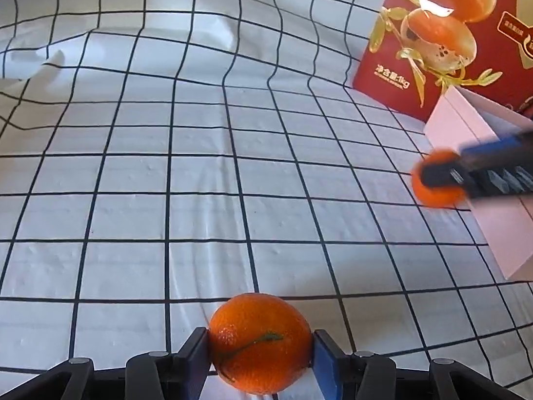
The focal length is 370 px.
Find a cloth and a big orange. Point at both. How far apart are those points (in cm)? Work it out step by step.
Cloth: at (152, 143), depth ≈ 25.5 cm
Big orange: at (258, 336), depth ≈ 13.3 cm
Gap across the image ≈ 13.5 cm
Depth gap = 25.5 - 13.3 = 12.2 cm
Total distance = √(gap across the image² + depth gap²) = √(13.5² + 12.2²) = 18.2 cm
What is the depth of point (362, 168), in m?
0.288
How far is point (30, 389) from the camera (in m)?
0.072
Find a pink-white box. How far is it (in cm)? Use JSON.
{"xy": [531, 246], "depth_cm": 21.9}
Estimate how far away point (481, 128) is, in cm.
27.2
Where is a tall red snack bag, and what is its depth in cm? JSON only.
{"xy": [483, 10], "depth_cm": 26.2}
